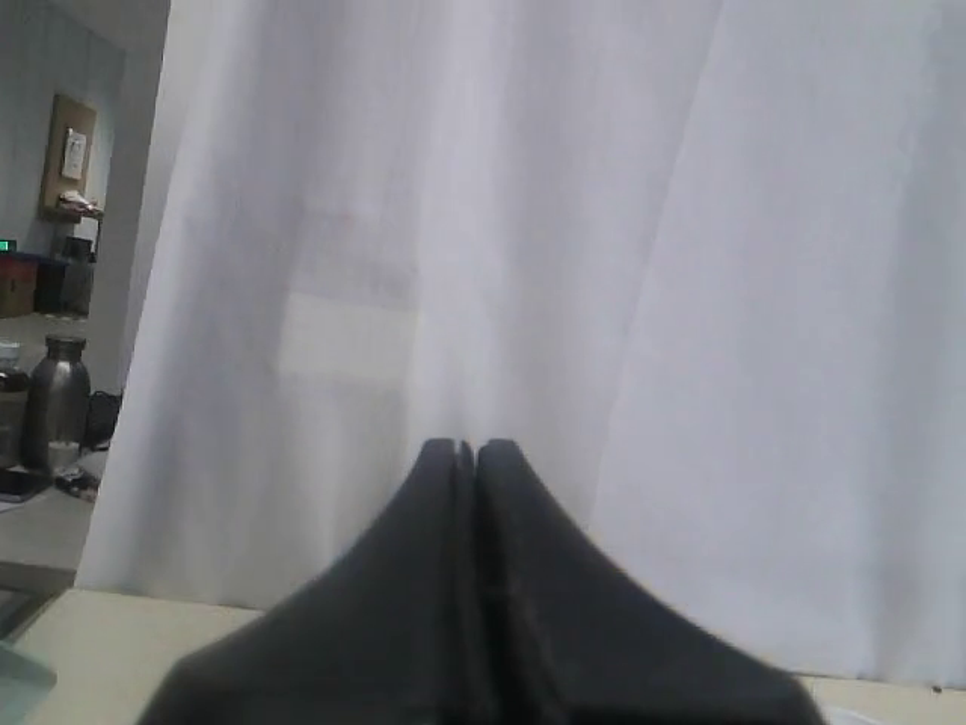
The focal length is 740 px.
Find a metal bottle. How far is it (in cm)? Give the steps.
Position in the image: (55, 419)
Edge pixels: (47, 470), (68, 336)
Span in the image = √((68 − 47)² + (470 − 336)²) = 136 px
Real span ≈ 17.5 cm
Depth = focal length × real span / span in the image = 740 × 17.5 / 136 = 95.2 cm
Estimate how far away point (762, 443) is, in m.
0.72
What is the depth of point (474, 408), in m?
0.68
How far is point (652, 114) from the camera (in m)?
0.68
